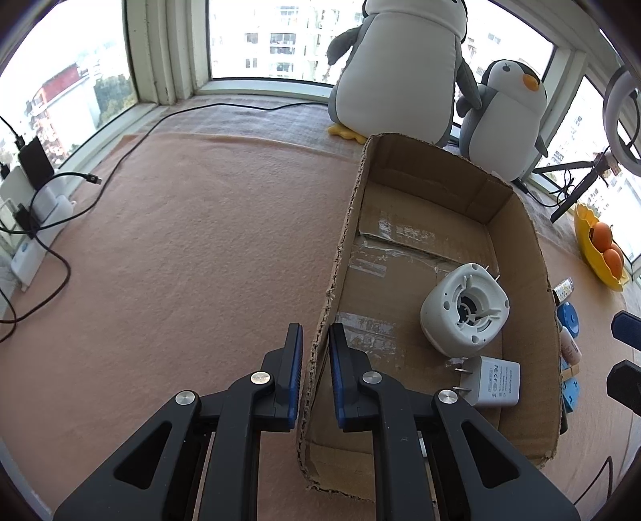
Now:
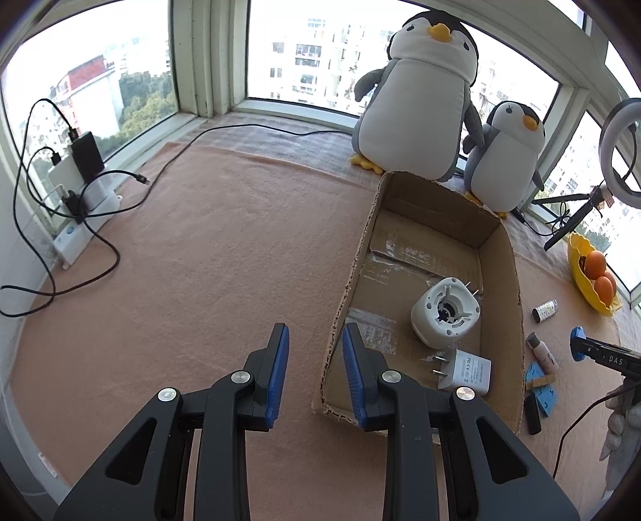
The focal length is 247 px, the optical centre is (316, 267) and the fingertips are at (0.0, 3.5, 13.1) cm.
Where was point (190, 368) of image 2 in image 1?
[145, 405]
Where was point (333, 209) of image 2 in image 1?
[309, 187]
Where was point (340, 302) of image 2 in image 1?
[324, 306]
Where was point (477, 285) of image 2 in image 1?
[494, 269]
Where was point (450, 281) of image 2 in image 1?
[470, 269]
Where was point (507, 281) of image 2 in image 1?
[530, 264]
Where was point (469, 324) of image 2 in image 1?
[498, 325]
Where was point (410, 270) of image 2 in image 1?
[413, 255]
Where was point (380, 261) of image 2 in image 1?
[374, 246]
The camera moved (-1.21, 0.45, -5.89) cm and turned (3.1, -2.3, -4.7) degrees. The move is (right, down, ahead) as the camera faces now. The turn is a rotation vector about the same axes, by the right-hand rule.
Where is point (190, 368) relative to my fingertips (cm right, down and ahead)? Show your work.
Match in image 1: (145, 405)
Lens distortion: too large to triangulate
Depth by eye: about 17.5 cm
Right of the camera: about -10.6 cm
Down from the camera: about 8.5 cm
From the fingertips = (right, down, depth) - fingertips = (-10.6, 8.5, 17.5) - (0.0, 3.5, 13.1) = (-10.6, 5.0, 4.4) cm
Between the fingers? no
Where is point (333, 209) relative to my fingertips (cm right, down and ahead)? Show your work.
Match in image 1: (309, 187)
Lens distortion: small
Without the rotation = (309, 187) rotated by (-3.1, 2.3, 4.7) degrees = (325, 202)
Parallax in x = 325 - 333 = -8 px, too small to triangulate
Depth by eye: about 29.9 cm
Right of the camera: about 2.2 cm
Down from the camera: about -7.1 cm
From the fingertips = (right, down, depth) - fingertips = (2.2, -7.1, 29.9) - (0.0, 3.5, 13.1) = (2.2, -10.6, 16.8) cm
Between the fingers? no
